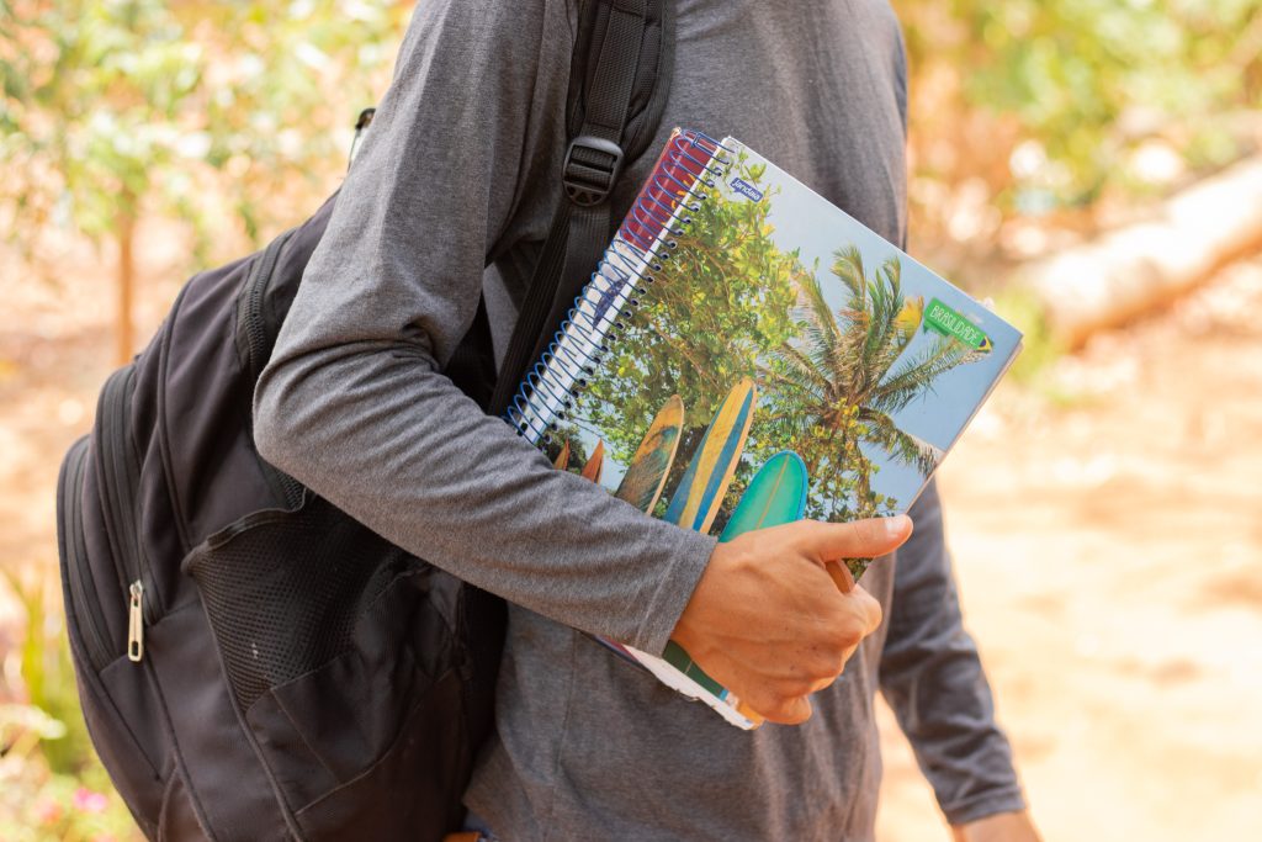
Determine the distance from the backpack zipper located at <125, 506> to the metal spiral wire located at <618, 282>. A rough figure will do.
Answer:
325mm or so.
